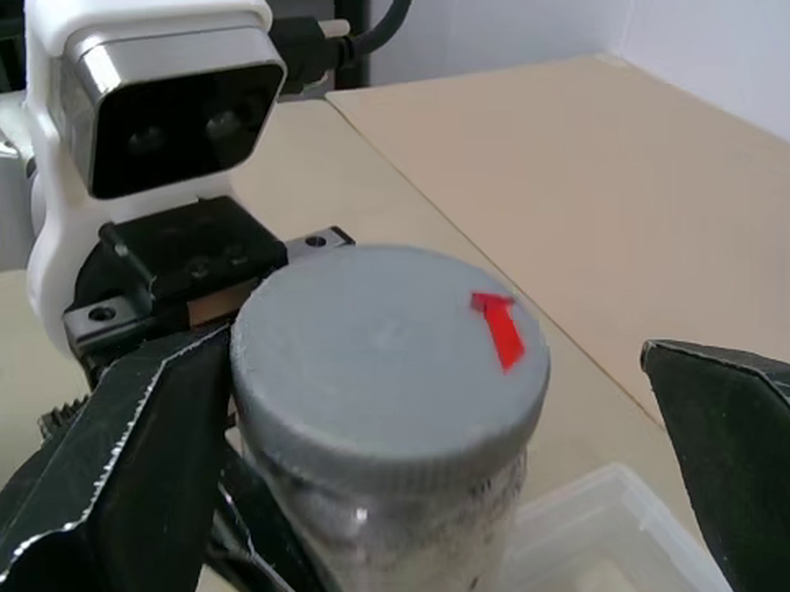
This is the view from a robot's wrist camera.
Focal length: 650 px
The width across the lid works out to 4.6 cm.
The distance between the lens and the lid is 10.0 cm.
